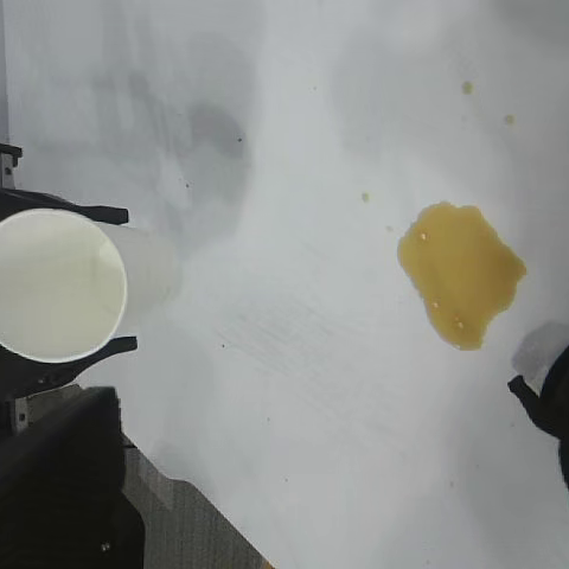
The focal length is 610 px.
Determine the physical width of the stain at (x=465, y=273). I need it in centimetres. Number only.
6.3

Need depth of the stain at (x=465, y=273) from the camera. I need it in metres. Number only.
0.301

